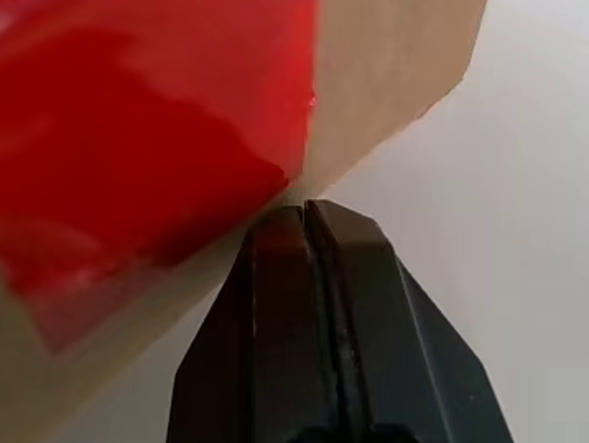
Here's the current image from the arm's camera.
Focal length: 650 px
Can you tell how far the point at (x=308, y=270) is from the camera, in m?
~0.069 m
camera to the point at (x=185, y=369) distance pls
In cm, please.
~6.3 cm
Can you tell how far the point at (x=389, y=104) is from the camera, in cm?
~9.5 cm
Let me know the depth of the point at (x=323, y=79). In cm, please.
~7.8 cm
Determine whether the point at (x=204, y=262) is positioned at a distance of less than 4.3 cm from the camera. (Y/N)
N
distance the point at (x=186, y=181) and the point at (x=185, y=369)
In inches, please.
~0.8 in
